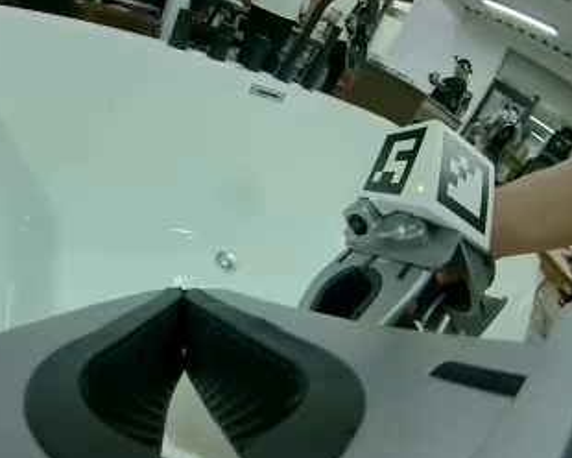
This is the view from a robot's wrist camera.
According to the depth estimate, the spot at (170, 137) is 56.1 centimetres from the camera.
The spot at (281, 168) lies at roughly 83.0 centimetres from the camera.
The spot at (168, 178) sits 62.5 centimetres from the camera.
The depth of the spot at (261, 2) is 183.0 centimetres.
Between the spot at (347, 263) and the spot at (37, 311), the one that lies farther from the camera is the spot at (37, 311).
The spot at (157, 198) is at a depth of 64.4 centimetres.
